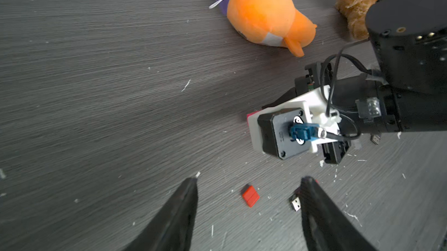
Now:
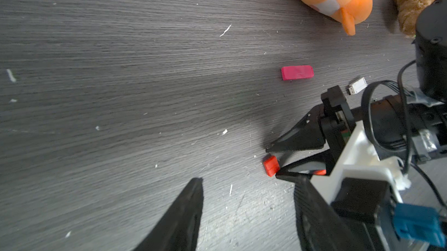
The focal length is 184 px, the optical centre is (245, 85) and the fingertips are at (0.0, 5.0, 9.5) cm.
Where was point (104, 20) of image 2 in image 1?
[79, 107]
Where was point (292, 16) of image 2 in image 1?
[246, 56]
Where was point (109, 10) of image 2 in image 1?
[82, 98]
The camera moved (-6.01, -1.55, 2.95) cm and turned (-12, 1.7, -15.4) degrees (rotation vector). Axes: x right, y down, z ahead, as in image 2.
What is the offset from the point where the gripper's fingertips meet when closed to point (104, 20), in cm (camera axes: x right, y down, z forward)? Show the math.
Same point in image 1: (79, 107)
Lens distortion: small
Without the rotation = (79, 107) rotated by (12, -1.7, 15.4) degrees = (70, 21)
Disparity in x = 70 − 104 = -34 px
Pixels from centre = 70 − 245 = -175 px
Depth = (focal length × move right − pixels from centre × move ahead) ÷ disparity = (184 × (-6.01) − (-175) × 2.95) ÷ (-34) = (-1105.84 − (-516.25)) ÷ (-34) = -589.59 ÷ (-34) = 17.3 cm
Right of the camera ≈ -13.2 cm
Down from the camera ≈ -5.6 cm
Offset = (right, down, depth) − fingertips = (-13.2, -5.6, 17.3) − (0.0, 5.0, 9.5) = (-13.2, -10.6, 7.8) cm
If I closed now, would that point be between the fingertips? no
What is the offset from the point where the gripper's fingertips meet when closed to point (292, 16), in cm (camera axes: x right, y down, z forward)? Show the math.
Same point in image 1: (246, 56)
Lens distortion: small
Without the rotation = (246, 56) rotated by (12, -1.7, 15.4) degrees = (254, 16)
Disparity in x = 254 − 292 = -38 px
Pixels from centre = 254 − 245 = 9 px
Depth = (focal length × move right − pixels from centre × move ahead) ÷ disparity = (184 × (-6.01) − 9 × 2.95) ÷ (-38) = (-1105.84 − 26.55) ÷ (-38) = -1132.39 ÷ (-38) = 29.8 cm
Right of the camera ≈ 7.5 cm
Down from the camera ≈ -10.4 cm
Offset = (right, down, depth) − fingertips = (7.5, -10.4, 29.8) − (0.0, 5.0, 9.5) = (7.5, -15.4, 20.3) cm
If I closed now, would that point be between the fingertips? no
